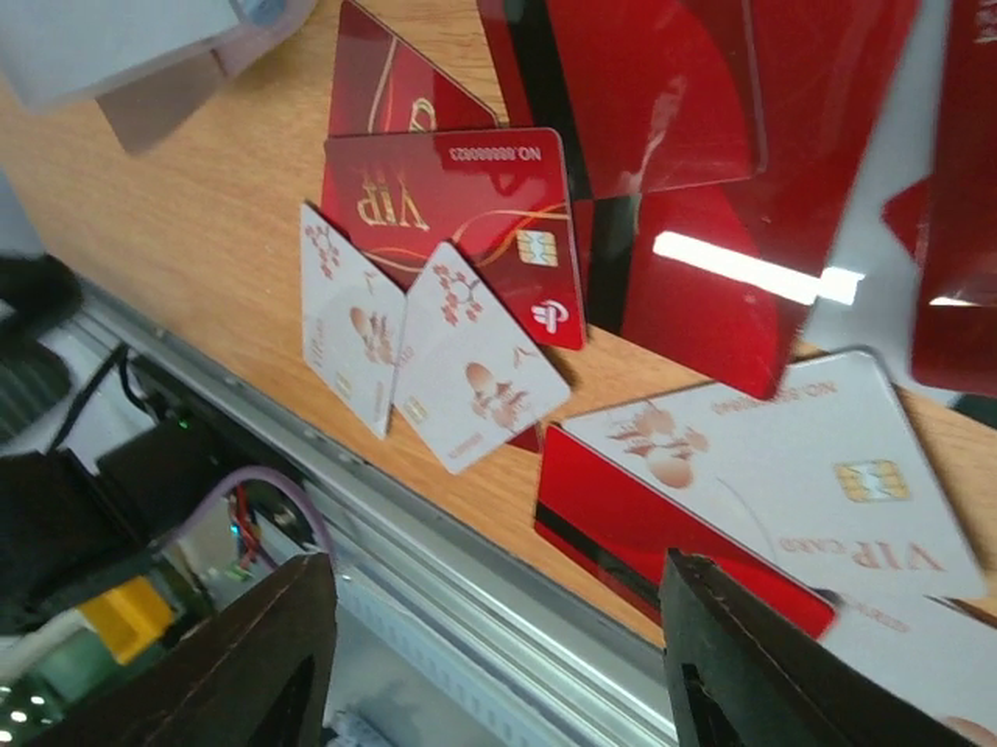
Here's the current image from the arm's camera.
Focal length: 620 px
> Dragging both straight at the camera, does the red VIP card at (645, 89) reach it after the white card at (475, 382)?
No.
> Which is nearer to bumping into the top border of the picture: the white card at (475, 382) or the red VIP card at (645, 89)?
The red VIP card.
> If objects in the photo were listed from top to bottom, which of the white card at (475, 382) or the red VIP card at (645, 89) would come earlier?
The red VIP card.
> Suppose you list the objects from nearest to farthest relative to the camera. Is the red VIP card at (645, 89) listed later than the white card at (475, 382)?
No.
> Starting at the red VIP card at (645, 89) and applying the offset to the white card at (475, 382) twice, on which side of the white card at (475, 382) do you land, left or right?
Left.
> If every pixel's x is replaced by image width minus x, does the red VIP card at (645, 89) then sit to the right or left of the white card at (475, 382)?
Left.
